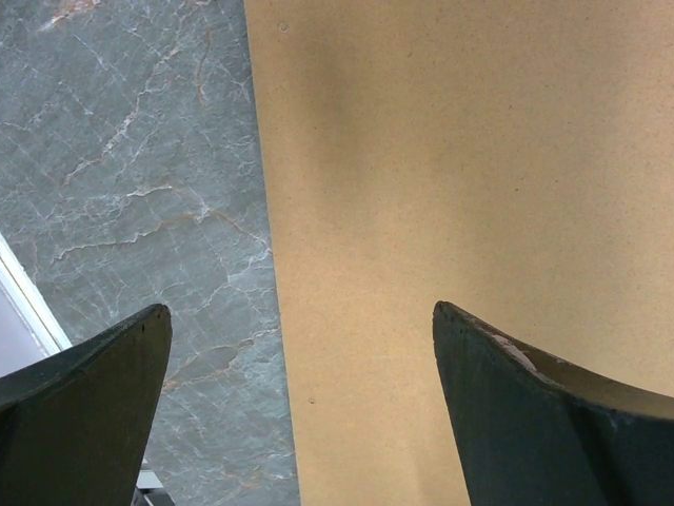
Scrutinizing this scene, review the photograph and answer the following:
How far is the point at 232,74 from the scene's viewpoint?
0.611ft

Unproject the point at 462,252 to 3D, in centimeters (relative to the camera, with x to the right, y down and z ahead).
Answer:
(5.7, 0.0, 21.3)

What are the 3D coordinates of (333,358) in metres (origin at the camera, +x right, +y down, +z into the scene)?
(-0.003, 0.058, 0.250)

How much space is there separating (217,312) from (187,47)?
13.3cm

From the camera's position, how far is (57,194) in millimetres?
222

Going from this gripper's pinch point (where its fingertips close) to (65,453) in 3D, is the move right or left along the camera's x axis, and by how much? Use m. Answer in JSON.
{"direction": "left", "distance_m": 0.037}

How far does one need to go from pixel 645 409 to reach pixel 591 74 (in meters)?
0.147

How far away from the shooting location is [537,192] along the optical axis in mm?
196

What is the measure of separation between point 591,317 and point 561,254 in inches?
1.50

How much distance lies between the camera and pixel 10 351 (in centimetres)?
30.1

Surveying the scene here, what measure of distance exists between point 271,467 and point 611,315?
22.3cm

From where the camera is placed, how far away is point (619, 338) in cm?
22.5

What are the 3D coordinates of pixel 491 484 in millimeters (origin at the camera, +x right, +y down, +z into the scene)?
(35, 52, 105)

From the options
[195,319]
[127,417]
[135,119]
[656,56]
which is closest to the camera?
[127,417]

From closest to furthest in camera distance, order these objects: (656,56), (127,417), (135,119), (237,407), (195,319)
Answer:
(127,417), (656,56), (135,119), (195,319), (237,407)

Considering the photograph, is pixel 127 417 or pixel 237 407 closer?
pixel 127 417

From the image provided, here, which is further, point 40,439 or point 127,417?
point 127,417

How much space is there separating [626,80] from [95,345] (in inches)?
7.70

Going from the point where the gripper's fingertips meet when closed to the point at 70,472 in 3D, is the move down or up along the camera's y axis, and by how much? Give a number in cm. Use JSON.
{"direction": "down", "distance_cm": 2.2}

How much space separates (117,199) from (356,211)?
119 millimetres

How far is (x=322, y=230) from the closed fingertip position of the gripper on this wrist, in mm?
73

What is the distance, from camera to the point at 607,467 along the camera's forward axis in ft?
0.216

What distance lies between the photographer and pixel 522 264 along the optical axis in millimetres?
212

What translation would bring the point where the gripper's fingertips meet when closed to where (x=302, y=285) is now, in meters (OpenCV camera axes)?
(-0.005, -0.003, 0.081)

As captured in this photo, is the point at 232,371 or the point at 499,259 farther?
the point at 232,371

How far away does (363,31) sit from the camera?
0.570 feet

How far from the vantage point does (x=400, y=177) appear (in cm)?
19.9
